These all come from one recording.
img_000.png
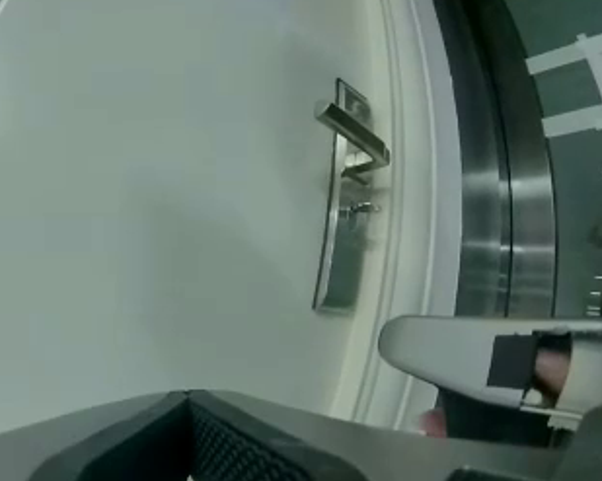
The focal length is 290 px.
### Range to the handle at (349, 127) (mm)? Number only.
337

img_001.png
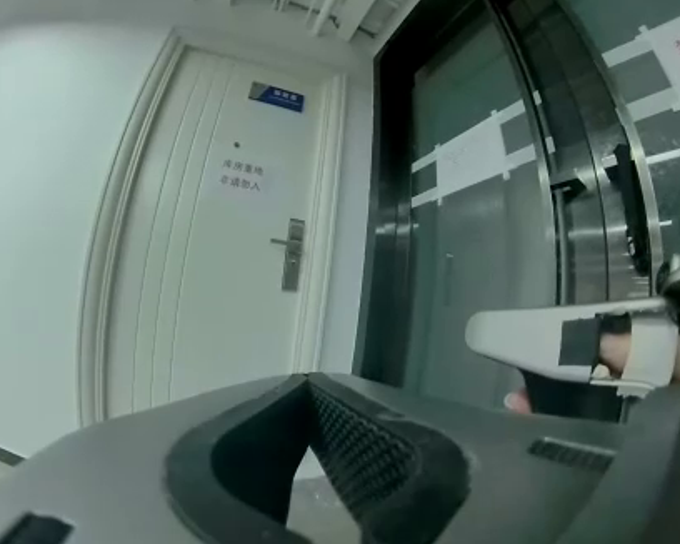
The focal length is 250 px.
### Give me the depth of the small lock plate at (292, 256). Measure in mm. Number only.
1130

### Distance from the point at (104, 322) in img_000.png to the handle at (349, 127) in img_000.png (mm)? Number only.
325

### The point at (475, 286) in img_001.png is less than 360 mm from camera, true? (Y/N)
N

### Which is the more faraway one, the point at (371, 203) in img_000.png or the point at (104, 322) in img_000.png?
point at (371, 203) in img_000.png

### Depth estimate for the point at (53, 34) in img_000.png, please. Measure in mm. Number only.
176

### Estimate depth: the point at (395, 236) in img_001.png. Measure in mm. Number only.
1236

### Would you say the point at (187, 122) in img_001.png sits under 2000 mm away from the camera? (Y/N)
Y

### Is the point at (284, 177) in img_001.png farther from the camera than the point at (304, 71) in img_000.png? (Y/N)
Y

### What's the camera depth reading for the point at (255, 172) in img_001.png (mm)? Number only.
1069

